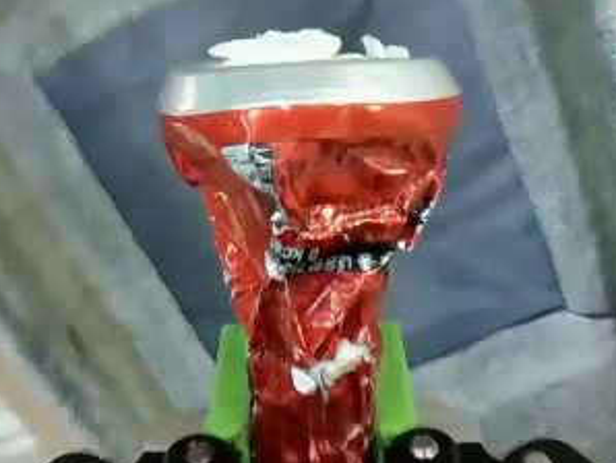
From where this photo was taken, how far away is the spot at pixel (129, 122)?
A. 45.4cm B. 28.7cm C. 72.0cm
B

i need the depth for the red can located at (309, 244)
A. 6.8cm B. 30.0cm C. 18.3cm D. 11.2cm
D

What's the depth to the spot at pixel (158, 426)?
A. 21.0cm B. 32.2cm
B

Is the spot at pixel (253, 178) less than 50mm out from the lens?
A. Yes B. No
B

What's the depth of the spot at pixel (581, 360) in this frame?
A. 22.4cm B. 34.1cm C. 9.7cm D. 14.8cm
B

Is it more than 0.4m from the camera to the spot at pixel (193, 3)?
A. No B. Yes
A

